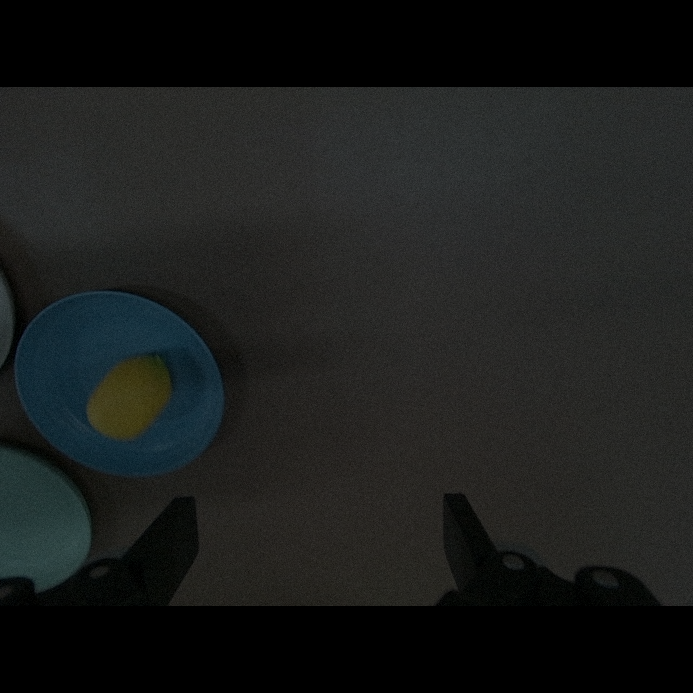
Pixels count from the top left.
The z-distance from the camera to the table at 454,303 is 419 millimeters.
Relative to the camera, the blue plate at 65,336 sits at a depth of 409 millimeters.
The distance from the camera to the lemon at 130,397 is 381 millimeters.
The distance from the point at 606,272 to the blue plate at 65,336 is 539 millimeters.
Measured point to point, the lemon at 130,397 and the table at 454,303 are 320 millimeters apart.
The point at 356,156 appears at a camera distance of 373 millimeters.
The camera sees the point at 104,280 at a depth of 406 millimeters.
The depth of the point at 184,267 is 403 millimeters.
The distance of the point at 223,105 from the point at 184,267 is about 147 millimeters.
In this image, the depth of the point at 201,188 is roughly 380 millimeters.
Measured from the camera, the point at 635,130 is 370 millimeters away.
